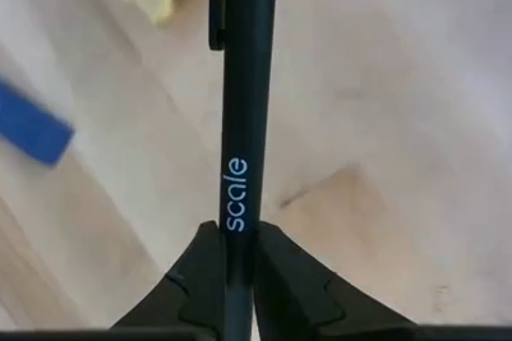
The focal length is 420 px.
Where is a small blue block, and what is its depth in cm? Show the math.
Position in the image: (38, 133)
Edges: (2, 134), (27, 98)
Apparent size = √((27 - 2)² + (134 - 98)²) = 44 px
Real size ≈ 1.9 cm
Depth = focal length × real size / apparent size = 420 × 1.9 / 44 = 18.1 cm
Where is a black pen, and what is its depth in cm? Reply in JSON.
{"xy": [231, 0], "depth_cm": 7.9}
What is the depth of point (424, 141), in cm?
15.0
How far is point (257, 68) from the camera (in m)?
0.081
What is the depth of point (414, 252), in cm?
15.5
